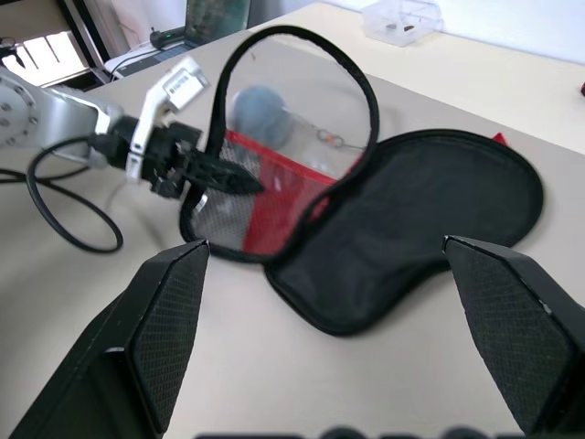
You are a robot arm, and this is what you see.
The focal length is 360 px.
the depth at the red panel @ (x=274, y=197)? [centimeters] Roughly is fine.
36 cm
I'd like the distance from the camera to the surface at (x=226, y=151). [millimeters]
363 mm
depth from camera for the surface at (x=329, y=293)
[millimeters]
299 mm
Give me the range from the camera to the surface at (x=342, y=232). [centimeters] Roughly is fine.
34 cm
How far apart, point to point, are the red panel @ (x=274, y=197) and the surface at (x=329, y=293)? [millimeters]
115 mm
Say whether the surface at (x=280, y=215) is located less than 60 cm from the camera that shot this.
yes
